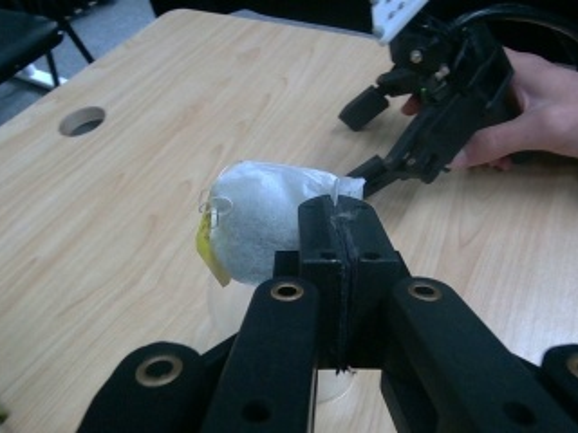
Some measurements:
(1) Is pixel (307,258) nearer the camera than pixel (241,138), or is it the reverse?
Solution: The nearer one is pixel (307,258).
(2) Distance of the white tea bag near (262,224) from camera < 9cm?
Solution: No
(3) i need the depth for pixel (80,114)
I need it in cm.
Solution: Somewhere near 42.9cm.
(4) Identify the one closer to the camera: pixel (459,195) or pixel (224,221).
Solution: Pixel (224,221) is closer.
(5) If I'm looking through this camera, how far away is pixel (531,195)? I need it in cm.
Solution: I'd estimate 28.8cm.
